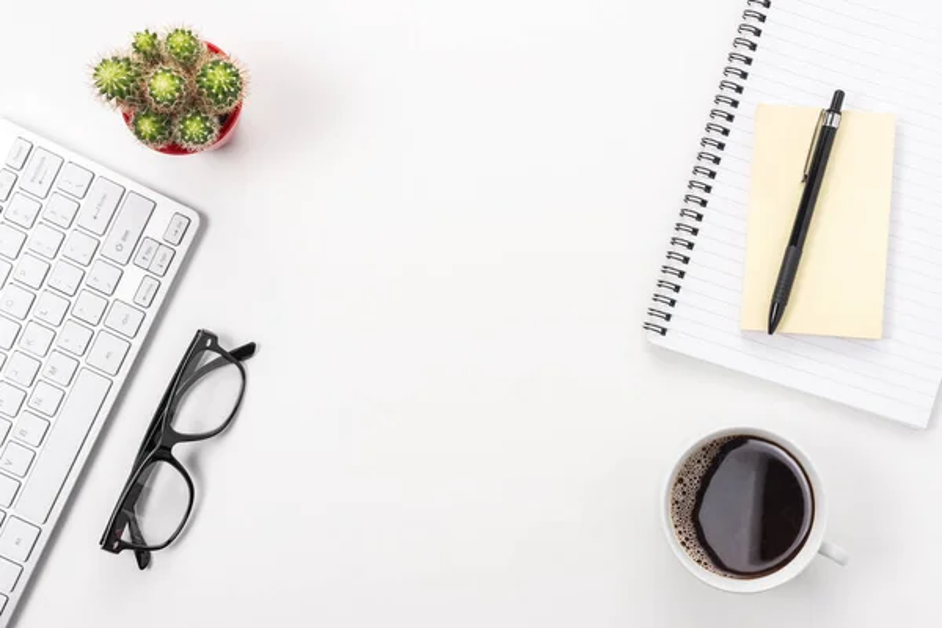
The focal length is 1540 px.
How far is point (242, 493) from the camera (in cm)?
87.1
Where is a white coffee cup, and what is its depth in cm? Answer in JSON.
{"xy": [796, 561], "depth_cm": 79.5}
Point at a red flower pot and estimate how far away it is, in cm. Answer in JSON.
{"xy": [223, 129], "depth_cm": 86.3}
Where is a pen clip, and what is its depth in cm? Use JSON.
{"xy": [812, 146], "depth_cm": 84.5}
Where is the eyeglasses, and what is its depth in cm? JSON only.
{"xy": [170, 427], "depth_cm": 87.0}
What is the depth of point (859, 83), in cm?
85.7
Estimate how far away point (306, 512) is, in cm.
86.7
